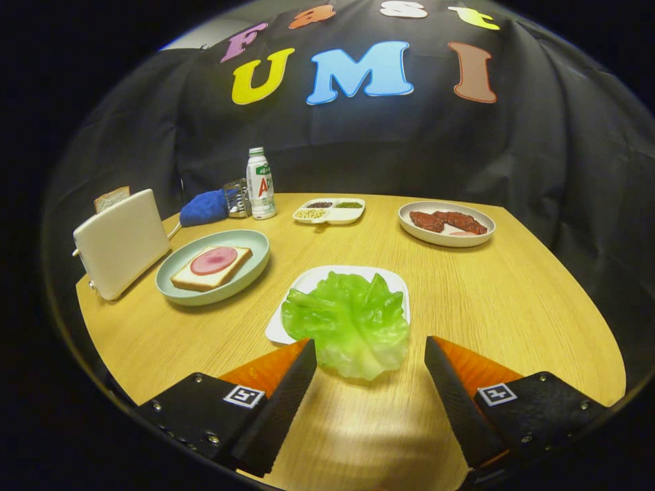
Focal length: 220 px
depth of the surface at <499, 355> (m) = 0.13
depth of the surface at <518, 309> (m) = 0.18
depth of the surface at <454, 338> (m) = 0.17
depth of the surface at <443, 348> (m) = 0.11
